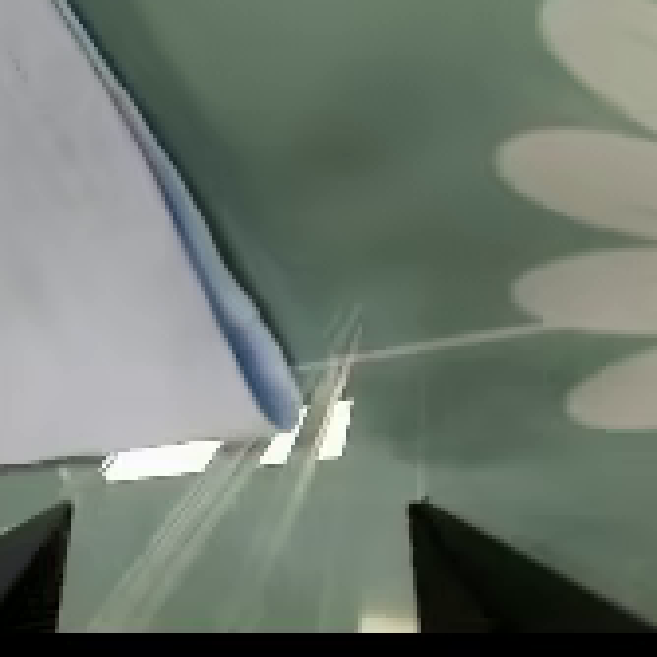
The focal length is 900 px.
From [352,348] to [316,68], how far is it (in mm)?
55

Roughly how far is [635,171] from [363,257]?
47 millimetres

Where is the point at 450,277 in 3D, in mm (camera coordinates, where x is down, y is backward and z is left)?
(-9, -158, -21)

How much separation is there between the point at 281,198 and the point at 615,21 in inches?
2.40

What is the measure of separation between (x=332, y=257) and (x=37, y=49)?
65 millimetres

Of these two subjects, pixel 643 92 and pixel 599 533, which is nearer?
pixel 643 92

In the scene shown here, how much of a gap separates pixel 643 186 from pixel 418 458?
74mm

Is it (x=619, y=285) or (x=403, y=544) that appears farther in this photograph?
(x=403, y=544)

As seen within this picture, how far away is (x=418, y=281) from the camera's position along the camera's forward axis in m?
0.161

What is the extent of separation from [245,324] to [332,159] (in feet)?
0.141

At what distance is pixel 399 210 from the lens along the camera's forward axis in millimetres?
154

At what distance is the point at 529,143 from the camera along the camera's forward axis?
0.140m

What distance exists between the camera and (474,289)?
0.158 meters

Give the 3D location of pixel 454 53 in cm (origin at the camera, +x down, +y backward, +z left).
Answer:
(-4.0, -13.5, -1.8)

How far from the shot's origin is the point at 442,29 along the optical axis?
0.134 metres

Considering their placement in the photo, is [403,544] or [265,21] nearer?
[265,21]

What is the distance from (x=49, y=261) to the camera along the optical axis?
0.192 metres

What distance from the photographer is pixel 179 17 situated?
5.79 inches

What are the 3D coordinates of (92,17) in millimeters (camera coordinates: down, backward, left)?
(-53, -153, 40)

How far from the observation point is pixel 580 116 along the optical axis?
0.134 metres

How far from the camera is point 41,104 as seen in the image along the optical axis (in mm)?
168
